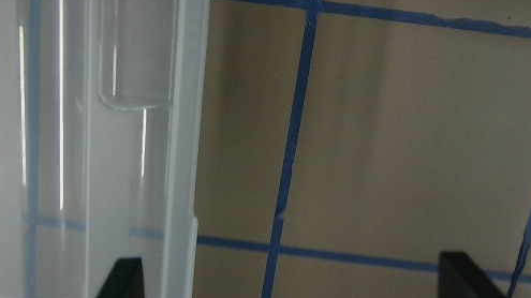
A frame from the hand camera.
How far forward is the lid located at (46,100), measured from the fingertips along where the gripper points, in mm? 296 millimeters
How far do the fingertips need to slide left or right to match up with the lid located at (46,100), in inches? left by 7.8 inches
